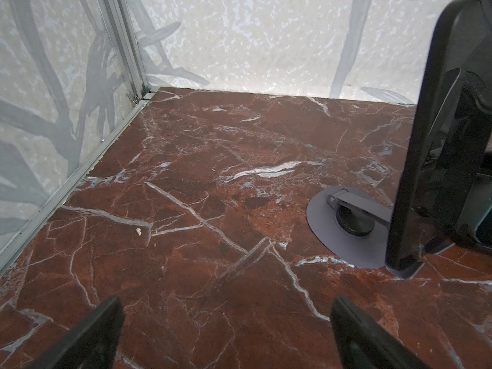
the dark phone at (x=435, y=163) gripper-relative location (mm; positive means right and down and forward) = [119, -46, 50]
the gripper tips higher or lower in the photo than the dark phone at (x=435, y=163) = lower
